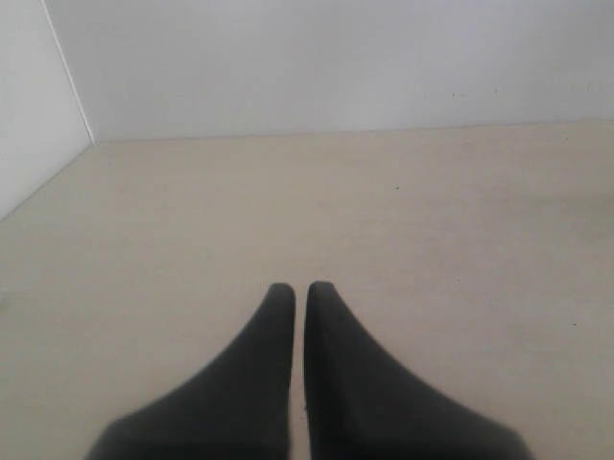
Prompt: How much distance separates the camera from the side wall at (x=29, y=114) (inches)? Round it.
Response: 23 in from the camera.

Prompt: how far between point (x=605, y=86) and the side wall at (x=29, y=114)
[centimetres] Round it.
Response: 72 cm or so.

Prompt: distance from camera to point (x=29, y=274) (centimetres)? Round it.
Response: I'd estimate 46 cm.

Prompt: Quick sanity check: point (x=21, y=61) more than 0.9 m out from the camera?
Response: No.

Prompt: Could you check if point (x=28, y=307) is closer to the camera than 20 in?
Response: Yes.

